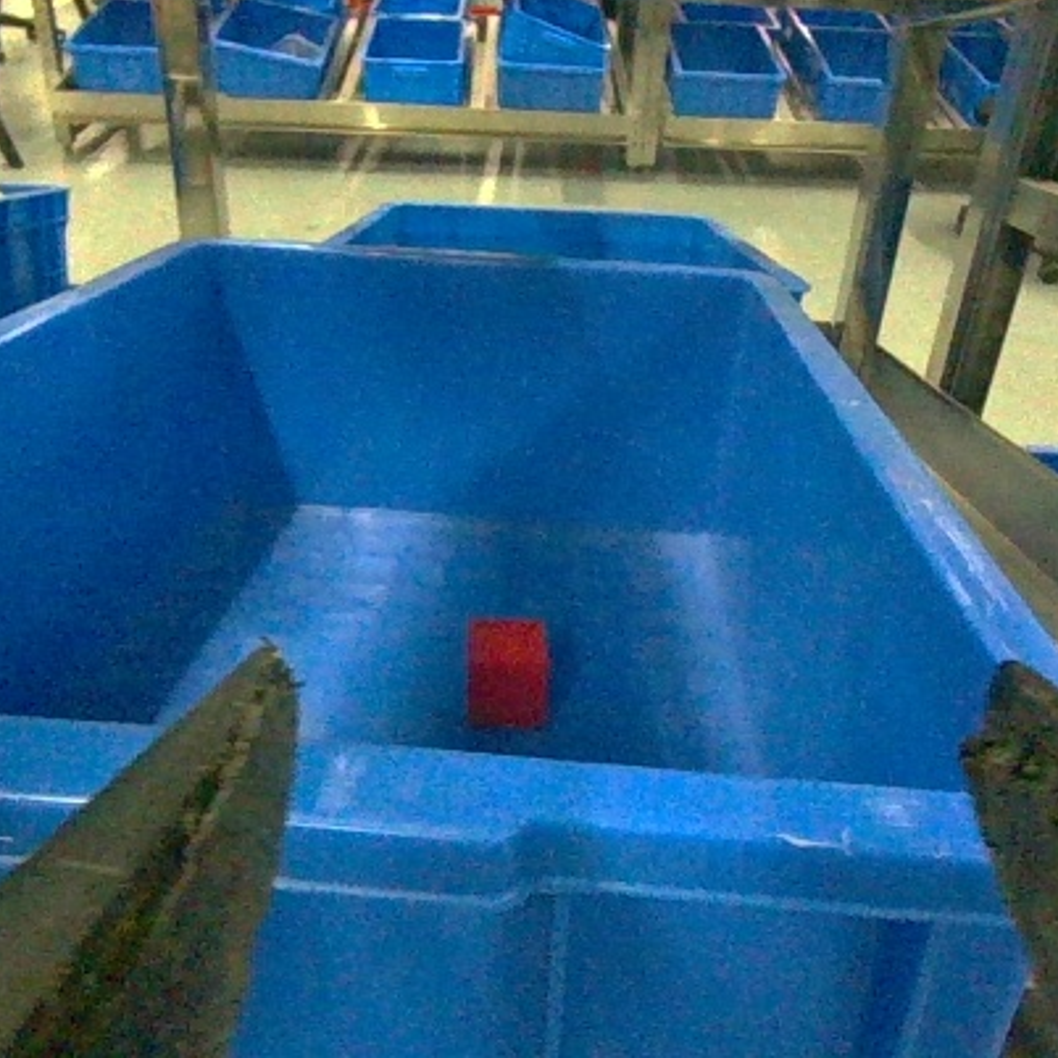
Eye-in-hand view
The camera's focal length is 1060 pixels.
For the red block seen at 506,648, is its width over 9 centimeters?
nope
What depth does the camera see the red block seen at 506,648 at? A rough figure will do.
I'd estimate 47 centimeters.
